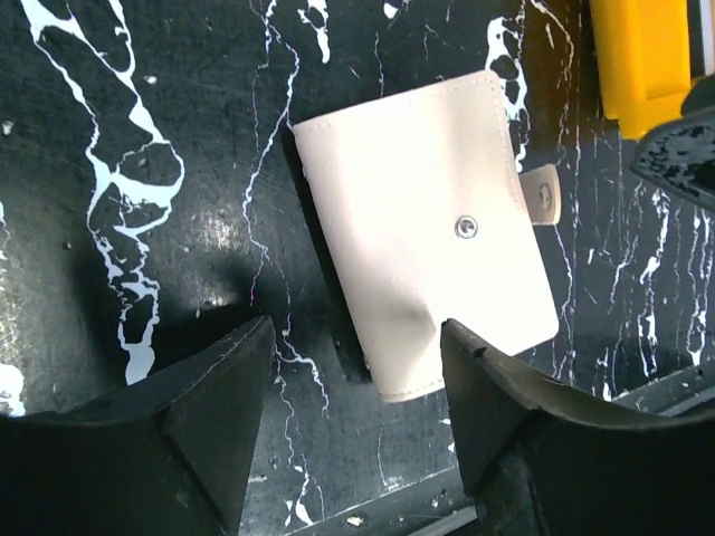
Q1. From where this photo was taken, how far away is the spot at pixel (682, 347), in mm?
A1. 297mm

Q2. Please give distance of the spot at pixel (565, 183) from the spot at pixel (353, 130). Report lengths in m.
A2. 0.134m

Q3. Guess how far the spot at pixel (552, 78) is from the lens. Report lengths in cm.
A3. 21.0cm

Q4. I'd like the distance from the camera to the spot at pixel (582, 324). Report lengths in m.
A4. 0.240m

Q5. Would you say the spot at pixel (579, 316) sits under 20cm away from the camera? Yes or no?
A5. No

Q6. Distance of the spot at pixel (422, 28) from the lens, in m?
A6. 0.172m

